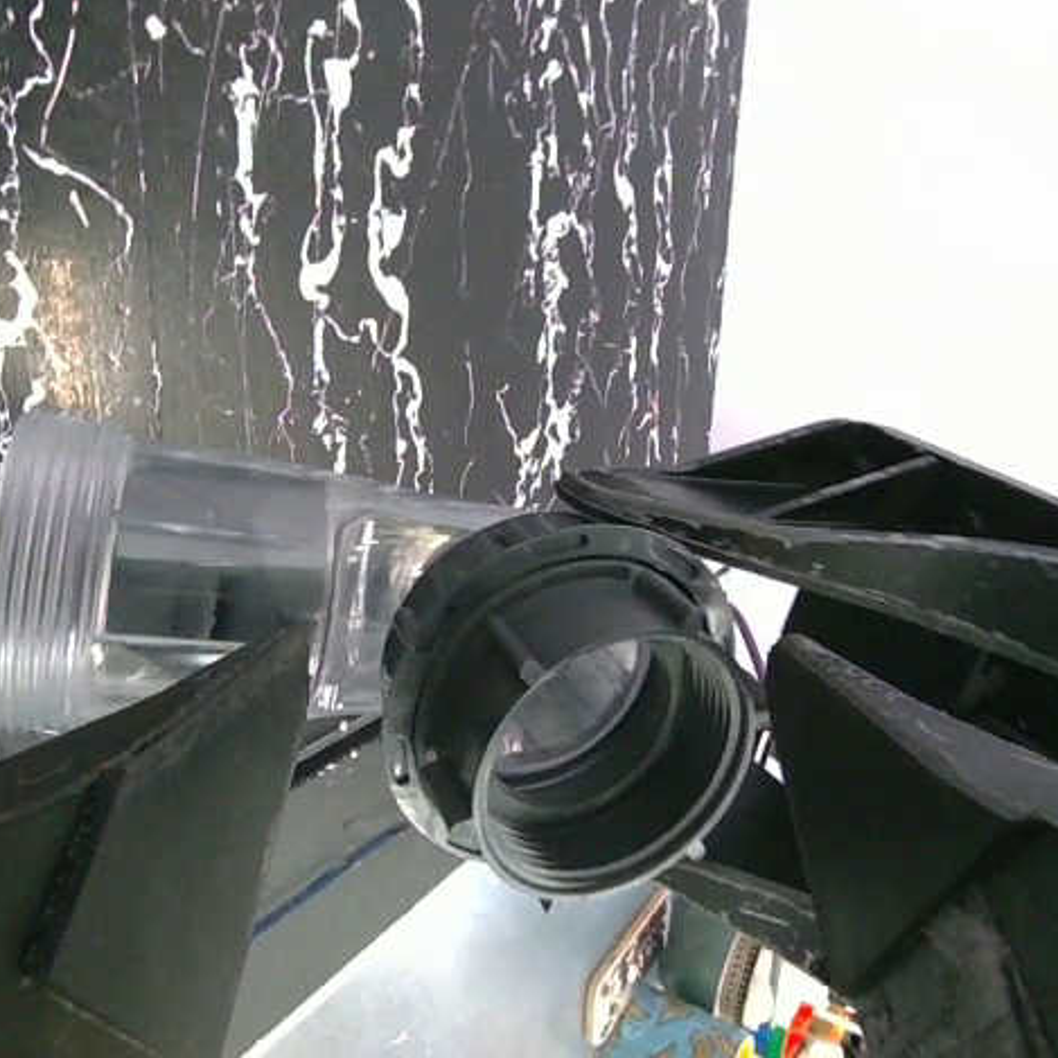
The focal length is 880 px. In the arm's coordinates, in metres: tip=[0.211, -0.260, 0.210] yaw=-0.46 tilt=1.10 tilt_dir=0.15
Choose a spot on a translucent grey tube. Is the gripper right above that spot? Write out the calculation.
Translucent grey tube: pixel (143, 560)
Spot straight below the gripper: (336, 581)
Offset right in the image ≈ -0.027 m
Offset up in the image ≈ 0.009 m
Image right, in the arm's axes = (cos(yaw), sin(yaw)) = (cos(-0.46), sin(-0.46)) = (0.896, -0.444)
Image up, in the arm's axes = (-sin(yaw), cos(yaw)) = (0.444, 0.896)
Move = offset right × image right + offset up × image up = -0.027 × (0.896, -0.444) + 0.009 × (0.444, 0.896) = (-0.020, 0.020) m
Goal = tip + move = (0.211, -0.260) + (-0.020, 0.020) = (0.191, -0.240) m
Distance to move = √((-0.020)² + 0.020²) = 0.028 m
Lined up (within 0.02 m)? 0.028 ≥ 0.02, so no
